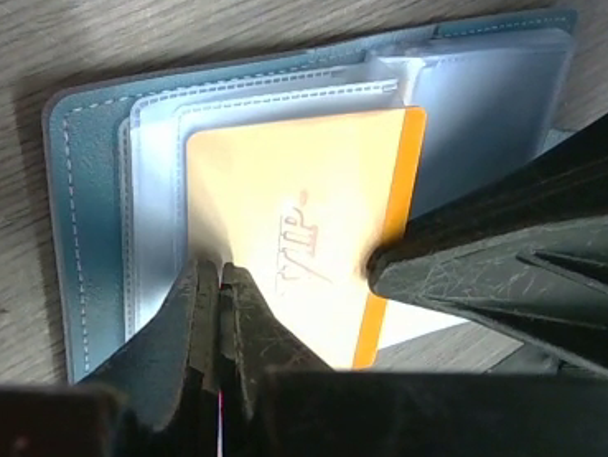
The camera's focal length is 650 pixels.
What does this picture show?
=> It shows black gripper fingers around an orange VIP card lying on an open blue card holder with clear sleeves.
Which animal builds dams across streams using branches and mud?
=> The beaver
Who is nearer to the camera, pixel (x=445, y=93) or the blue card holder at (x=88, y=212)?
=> The blue card holder at (x=88, y=212) is the nearer one.
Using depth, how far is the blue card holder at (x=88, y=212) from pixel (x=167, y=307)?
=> 3.3 centimetres
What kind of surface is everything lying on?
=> A greyish-brown surface with a wood grain.
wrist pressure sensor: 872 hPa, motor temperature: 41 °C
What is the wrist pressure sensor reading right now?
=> 872 hPa
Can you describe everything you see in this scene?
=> A blue holder with pale stitching and clear plastic sleeves lies open on a wood-grain surface. An orange card with a darker orange stripe along one edge and the letters VIP on it rests on the sleeves. Dark gripper fingers reach in from the bottom and the right, partly covering the card.
